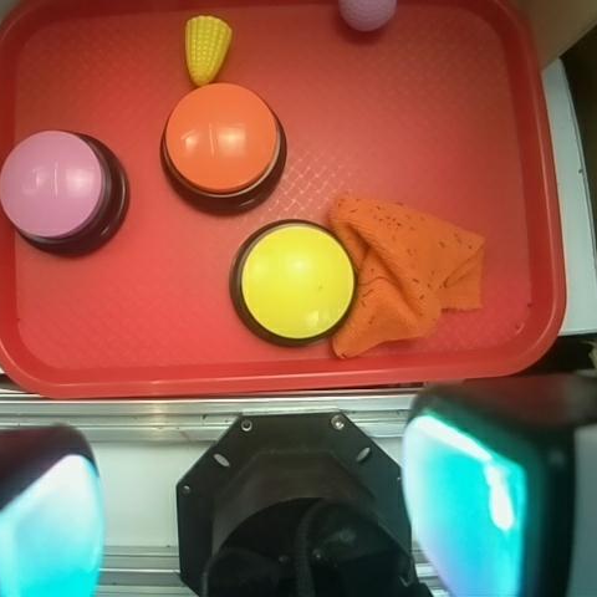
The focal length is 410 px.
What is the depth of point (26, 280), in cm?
28.4
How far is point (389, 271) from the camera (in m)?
0.258
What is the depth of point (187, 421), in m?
0.281
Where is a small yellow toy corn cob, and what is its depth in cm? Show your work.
Position in the image: (208, 34)
Edges: (185, 50), (226, 50)
Span in pixels = 226 - 185 = 41 px
True span ≈ 2.8 cm
Depth = focal length × true span / span in pixels = 410 × 2.8 / 41 = 28.0 cm
